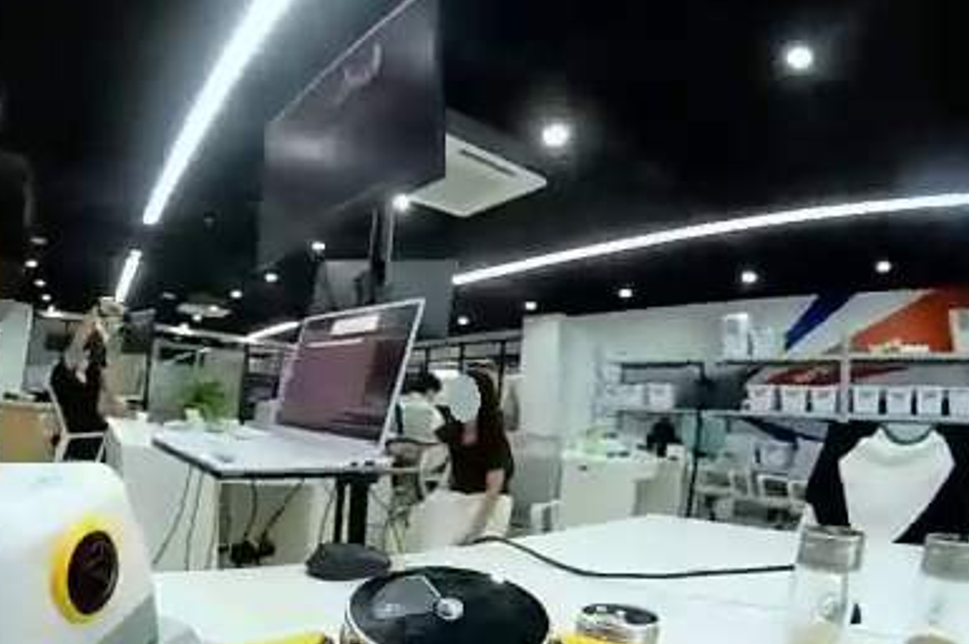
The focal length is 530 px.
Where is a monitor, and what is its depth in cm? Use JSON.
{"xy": [348, 366], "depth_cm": 85.2}
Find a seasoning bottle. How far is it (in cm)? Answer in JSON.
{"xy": [829, 552], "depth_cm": 28.1}
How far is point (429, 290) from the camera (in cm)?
208.5
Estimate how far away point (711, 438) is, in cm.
347.7
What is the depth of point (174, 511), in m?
1.798
